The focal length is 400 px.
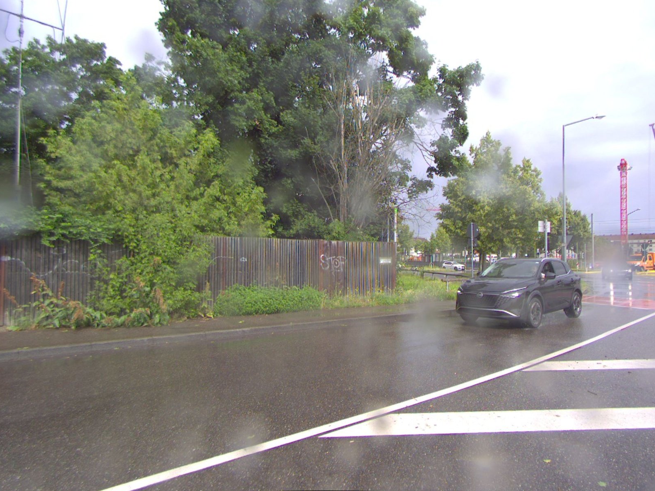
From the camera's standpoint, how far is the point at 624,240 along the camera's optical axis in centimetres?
7095

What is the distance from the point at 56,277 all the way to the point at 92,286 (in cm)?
72

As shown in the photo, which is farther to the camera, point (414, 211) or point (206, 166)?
point (414, 211)

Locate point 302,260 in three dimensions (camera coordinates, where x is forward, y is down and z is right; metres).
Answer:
(12.51, 0.43, -0.77)

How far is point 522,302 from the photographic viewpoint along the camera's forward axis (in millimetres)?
9573

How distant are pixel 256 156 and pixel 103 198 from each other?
5847 millimetres

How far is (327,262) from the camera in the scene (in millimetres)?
13036

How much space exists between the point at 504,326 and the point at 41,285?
1040cm

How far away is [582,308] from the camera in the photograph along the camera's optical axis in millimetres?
11329

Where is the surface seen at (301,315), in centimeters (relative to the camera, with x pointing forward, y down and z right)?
(1134, 190, -73)

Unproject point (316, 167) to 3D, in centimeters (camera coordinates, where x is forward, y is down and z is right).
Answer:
(1690, -314, -44)

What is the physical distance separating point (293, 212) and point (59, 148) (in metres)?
7.82

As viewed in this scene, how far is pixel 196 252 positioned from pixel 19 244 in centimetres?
357

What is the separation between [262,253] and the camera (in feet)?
38.6

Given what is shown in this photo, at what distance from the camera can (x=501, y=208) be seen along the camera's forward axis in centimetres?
3063

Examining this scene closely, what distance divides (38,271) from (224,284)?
13.7 feet

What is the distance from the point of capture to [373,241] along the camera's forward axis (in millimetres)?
14168

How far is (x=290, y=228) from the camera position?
1571cm

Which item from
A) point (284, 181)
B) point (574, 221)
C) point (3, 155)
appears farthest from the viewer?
point (574, 221)

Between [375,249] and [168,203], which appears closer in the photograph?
[168,203]

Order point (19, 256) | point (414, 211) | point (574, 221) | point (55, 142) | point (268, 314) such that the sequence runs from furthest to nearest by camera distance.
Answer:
point (574, 221) > point (414, 211) > point (55, 142) > point (268, 314) > point (19, 256)

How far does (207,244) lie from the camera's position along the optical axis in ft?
33.0

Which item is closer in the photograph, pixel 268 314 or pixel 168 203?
pixel 268 314
